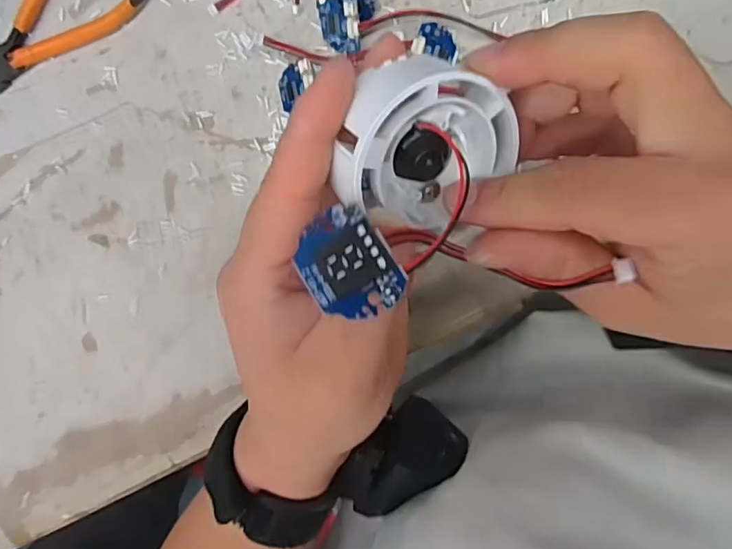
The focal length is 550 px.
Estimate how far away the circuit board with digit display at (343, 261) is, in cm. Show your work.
Opposite edges: (313, 219), (377, 315)
True size ~ 2.8 cm
Size in pixels = sqrt((377 - 313)**2 + (315 - 219)**2) = 115 px
Distance from the camera = focal length * true size / size in pixels = 550 * 2.8 / 115 = 13.4 cm
